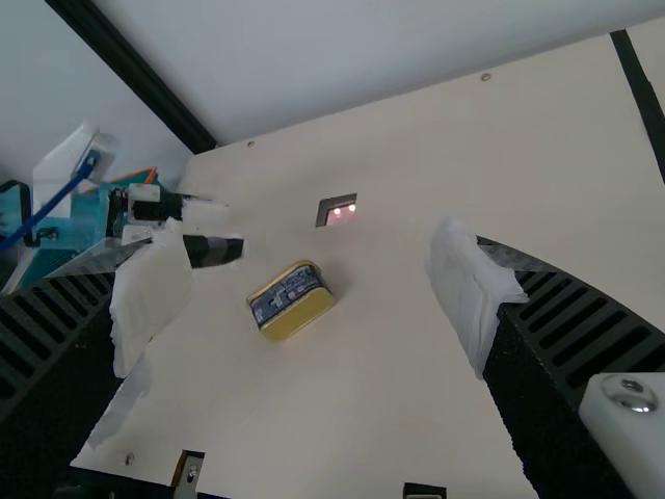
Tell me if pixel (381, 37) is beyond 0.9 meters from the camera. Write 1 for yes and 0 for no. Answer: 0
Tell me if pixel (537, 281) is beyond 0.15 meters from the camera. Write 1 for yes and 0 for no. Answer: 0
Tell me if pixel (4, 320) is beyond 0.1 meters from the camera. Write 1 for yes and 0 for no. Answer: 0
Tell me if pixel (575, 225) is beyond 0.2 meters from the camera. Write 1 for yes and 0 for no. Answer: 1
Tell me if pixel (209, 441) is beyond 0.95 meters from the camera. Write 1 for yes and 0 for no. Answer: 0
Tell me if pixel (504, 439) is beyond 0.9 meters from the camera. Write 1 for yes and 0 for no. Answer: 0
